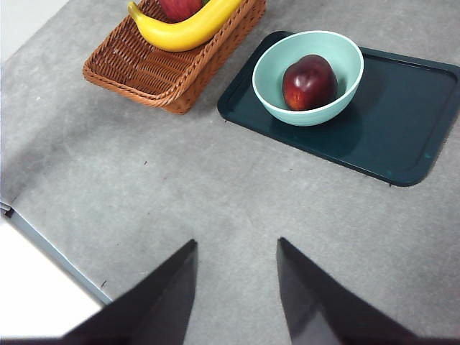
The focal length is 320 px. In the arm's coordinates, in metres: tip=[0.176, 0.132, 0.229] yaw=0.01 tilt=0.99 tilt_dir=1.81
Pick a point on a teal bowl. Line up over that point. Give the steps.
Teal bowl: pixel (338, 108)
Spot straight below the gripper: (311, 327)
Offset right in the picture ≈ 0.059 m
Offset up in the picture ≈ 0.198 m
Picture right, in the arm's axes = (cos(yaw), sin(yaw)) = (cos(0.01), sin(0.01)) = (1.000, 0.010)
Picture up, in the arm's axes = (-sin(yaw), cos(yaw)) = (-0.010, 1.000)
Move = offset right · picture right + offset up · picture up = 0.059 · (1.000, 0.010) + 0.198 · (-0.010, 1.000) = (0.057, 0.199) m
Goal = tip + move = (0.176, 0.132) + (0.057, 0.199) = (0.233, 0.331) m
Distance to move = √(0.057² + 0.199²) = 0.207 m
Lined up to begin with (within 0.02 m)? 0.207 ≥ 0.02, so no
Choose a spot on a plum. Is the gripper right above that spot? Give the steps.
Plum: pixel (309, 80)
Spot straight below the gripper: (311, 327)
Offset right in the picture ≈ 0.035 m
Offset up in the picture ≈ 0.232 m
Picture right, in the arm's axes = (cos(yaw), sin(yaw)) = (cos(0.01), sin(0.01)) = (1.000, 0.010)
Picture up, in the arm's axes = (-sin(yaw), cos(yaw)) = (-0.010, 1.000)
Move = offset right · picture right + offset up · picture up = 0.035 · (1.000, 0.010) + 0.232 · (-0.010, 1.000) = (0.033, 0.232) m
Goal = tip + move = (0.176, 0.132) + (0.033, 0.232) = (0.209, 0.364) m
Distance to move = √(0.033² + 0.232²) = 0.234 m
Lined up (within 0.02 m)? 0.234 ≥ 0.02, so no
